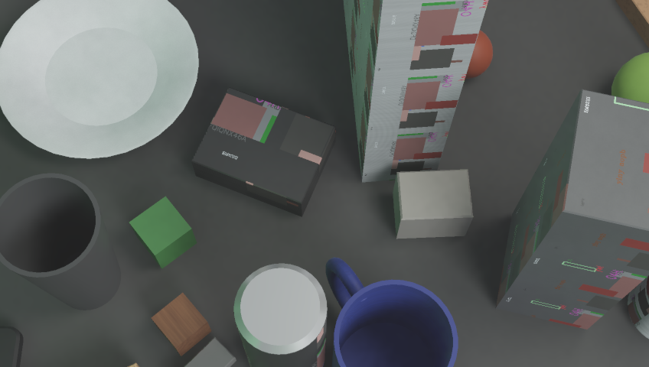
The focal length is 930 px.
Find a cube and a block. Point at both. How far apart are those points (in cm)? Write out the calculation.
Cube: pixel (181, 324), depth: about 62.8 cm
Block: pixel (163, 232), depth: about 64.8 cm
Offset across the image: about 6.4 cm
Depth offset = 64.8 - 62.8 = 2.0 cm
Total distance = sqrt(offset across the image^2 + depth offset^2) = sqrt(6.4^2 + 2.0^2) = 6.7 cm
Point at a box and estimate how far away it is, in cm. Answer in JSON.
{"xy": [582, 216], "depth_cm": 48.0}
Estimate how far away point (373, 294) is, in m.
0.58
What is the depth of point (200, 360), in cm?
63.4
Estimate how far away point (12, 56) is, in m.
0.72
